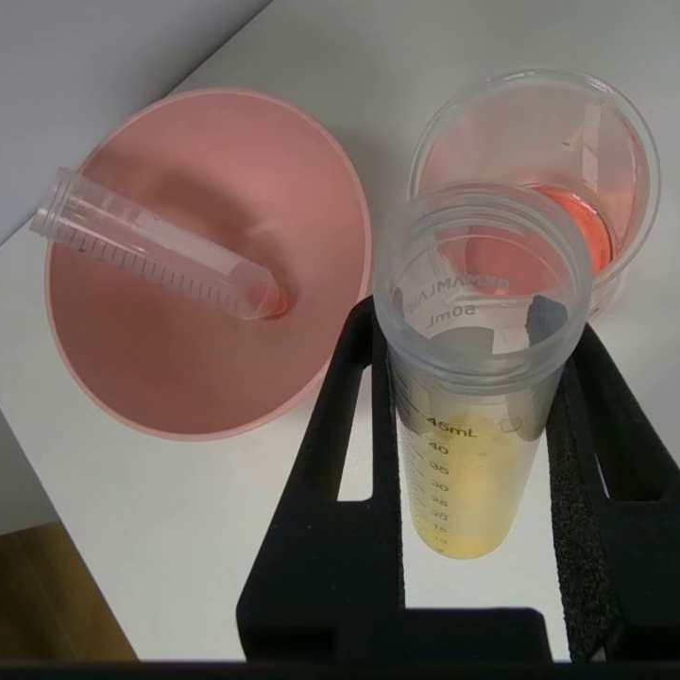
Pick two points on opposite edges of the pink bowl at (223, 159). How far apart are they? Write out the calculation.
Real size ~ 14.9 cm
Opposite edges: (124, 422), (288, 104)
Size in pixels = sqrt((288 - 124)**2 + (422 - 104)**2) = 358 px
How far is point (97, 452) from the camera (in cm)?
33.8
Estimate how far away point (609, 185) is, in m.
0.236
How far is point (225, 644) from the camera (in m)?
0.313
